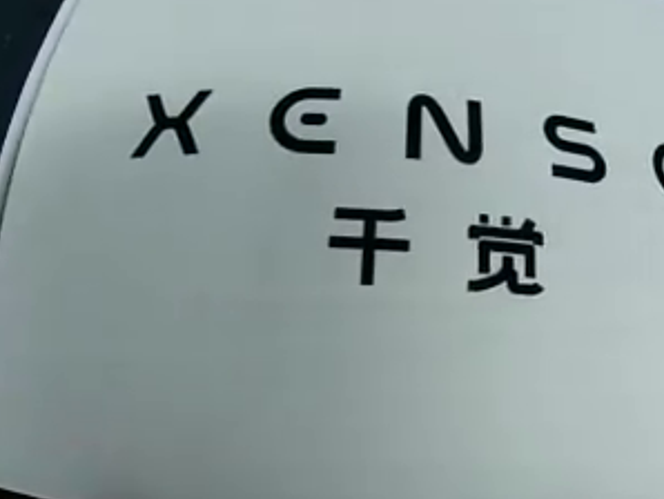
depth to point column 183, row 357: 0.073 m
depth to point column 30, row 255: 0.080 m
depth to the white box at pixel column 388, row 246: 0.076 m
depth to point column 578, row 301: 0.072 m
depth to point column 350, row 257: 0.076 m
